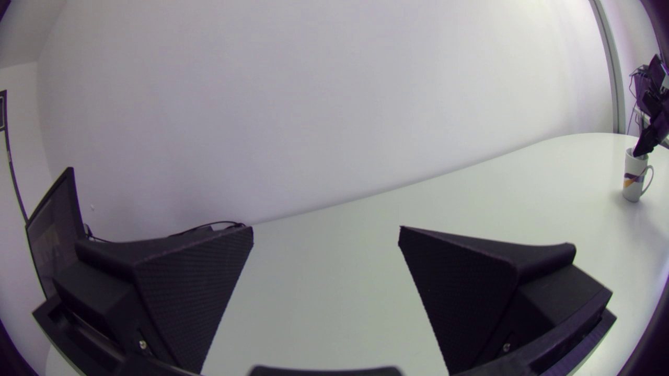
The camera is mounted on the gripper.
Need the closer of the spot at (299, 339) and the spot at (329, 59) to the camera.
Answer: The spot at (299, 339).
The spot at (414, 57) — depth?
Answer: 0.593 meters.
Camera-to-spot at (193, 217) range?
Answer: 0.844 meters.
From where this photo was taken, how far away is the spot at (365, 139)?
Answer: 0.685 meters.
